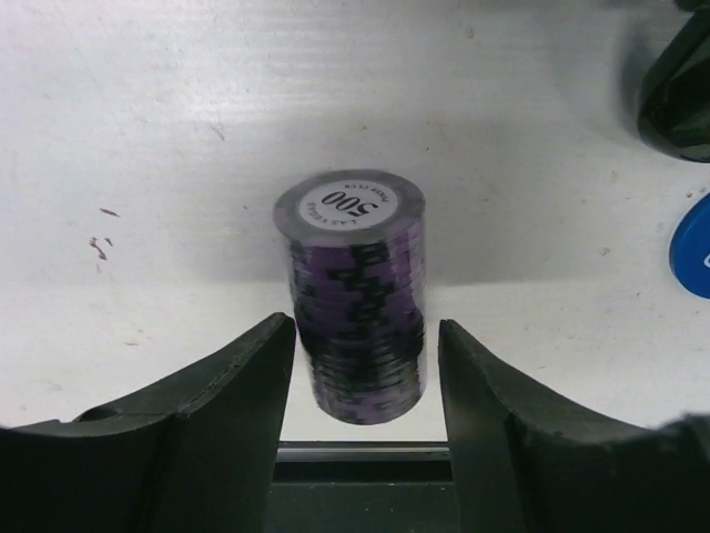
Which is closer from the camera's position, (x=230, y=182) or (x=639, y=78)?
(x=639, y=78)

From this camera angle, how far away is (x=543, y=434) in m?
0.06

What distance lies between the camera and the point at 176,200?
0.15 metres

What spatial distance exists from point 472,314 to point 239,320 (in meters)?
0.09

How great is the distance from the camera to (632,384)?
0.19 meters

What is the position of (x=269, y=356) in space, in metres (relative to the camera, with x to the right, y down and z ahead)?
(-0.021, 0.022, 0.117)

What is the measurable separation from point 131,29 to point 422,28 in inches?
2.85

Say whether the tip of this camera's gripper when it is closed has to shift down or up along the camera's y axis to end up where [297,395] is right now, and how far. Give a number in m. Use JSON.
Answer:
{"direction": "down", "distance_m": 0.036}

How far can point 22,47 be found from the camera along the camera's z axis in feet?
0.41

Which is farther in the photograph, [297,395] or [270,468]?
[297,395]

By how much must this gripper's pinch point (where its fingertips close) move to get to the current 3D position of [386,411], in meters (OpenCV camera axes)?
(0.007, 0.027, 0.002)

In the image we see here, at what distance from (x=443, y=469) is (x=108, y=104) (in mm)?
211

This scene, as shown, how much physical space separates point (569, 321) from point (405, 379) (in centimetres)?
7.0

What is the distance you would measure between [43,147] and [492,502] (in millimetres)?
149

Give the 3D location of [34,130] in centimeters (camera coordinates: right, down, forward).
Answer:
(-9.0, -3.8, 13.9)

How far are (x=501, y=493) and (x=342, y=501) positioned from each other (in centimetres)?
21.3

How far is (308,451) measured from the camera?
0.23 metres

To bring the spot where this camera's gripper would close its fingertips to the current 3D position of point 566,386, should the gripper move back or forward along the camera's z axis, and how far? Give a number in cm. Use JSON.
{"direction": "forward", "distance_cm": 4.5}

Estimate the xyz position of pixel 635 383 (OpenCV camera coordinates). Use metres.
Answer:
(0.116, 0.049, 0.191)

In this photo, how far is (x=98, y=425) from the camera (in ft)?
0.21

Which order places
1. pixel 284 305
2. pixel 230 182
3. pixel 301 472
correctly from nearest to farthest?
pixel 230 182, pixel 284 305, pixel 301 472

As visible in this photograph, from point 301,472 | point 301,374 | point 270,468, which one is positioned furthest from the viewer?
point 301,472

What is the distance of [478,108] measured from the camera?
129 mm

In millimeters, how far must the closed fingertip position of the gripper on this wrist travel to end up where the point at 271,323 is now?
30

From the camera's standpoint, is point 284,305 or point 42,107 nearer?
point 42,107

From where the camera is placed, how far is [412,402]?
0.16 metres

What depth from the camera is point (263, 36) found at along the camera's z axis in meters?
0.12
